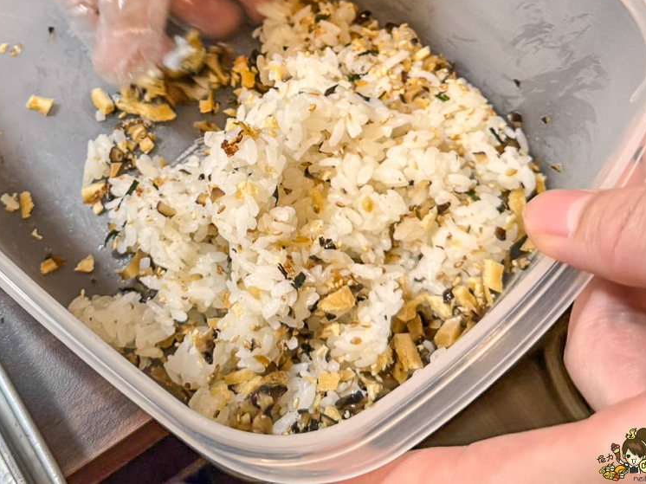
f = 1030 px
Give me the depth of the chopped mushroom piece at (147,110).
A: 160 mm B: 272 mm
B
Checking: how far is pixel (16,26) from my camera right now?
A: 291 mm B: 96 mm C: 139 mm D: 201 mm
A
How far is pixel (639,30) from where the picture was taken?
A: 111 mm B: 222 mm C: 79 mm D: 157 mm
B
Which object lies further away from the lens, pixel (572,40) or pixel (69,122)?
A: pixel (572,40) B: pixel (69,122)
B
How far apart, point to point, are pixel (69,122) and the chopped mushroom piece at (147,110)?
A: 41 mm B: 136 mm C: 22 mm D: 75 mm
C
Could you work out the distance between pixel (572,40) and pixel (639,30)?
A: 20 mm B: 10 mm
A
